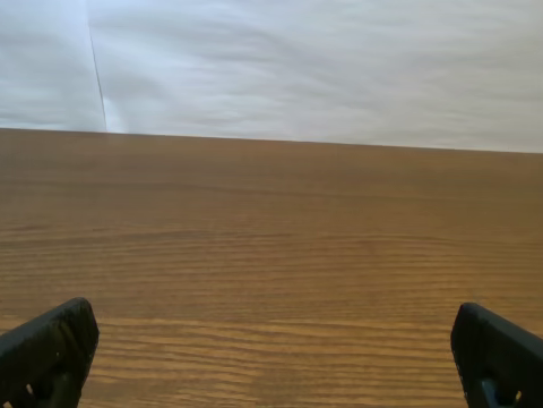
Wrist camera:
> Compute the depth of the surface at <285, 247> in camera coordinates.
It's 0.396 metres away.
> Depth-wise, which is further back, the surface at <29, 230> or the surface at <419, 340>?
The surface at <29, 230>, I'd say.
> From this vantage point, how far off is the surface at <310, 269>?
It's 0.371 metres away.
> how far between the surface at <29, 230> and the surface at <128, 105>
roughly 0.276 metres
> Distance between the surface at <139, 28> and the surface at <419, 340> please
I get 0.530 metres.
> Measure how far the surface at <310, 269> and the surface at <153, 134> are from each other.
About 0.390 metres.
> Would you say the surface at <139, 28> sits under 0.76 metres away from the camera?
yes
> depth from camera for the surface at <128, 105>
Around 0.593 metres.
